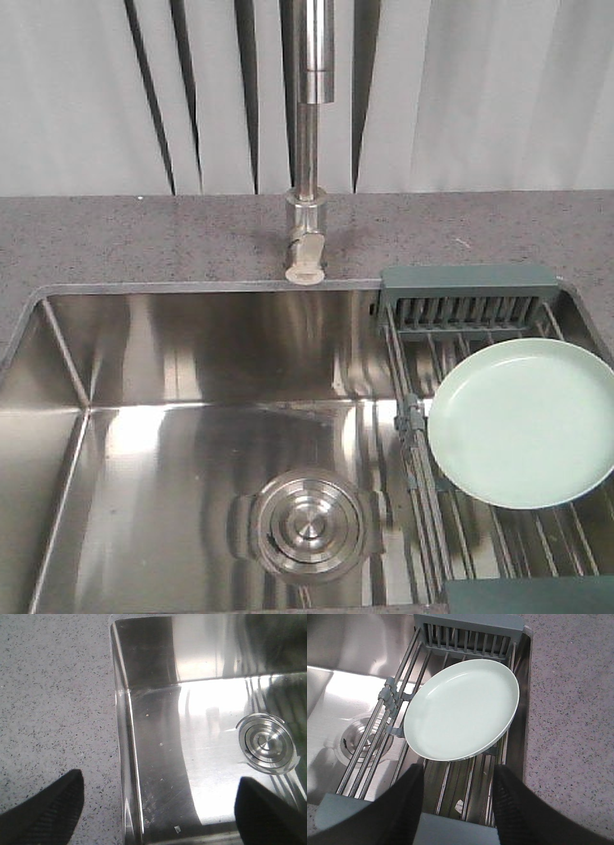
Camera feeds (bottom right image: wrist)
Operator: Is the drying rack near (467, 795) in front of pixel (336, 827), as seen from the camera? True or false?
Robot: false
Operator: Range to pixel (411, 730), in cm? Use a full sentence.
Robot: From the lens, pixel (411, 730) is about 34.9 centimetres away.
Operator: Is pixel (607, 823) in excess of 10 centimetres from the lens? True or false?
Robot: true
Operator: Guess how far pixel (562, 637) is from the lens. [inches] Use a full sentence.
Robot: From where the picture was taken, pixel (562, 637) is about 15.7 inches away.
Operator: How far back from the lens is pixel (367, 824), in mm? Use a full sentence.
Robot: Measured from the camera, pixel (367, 824) is 66 millimetres away.
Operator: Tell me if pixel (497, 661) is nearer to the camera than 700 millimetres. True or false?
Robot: true
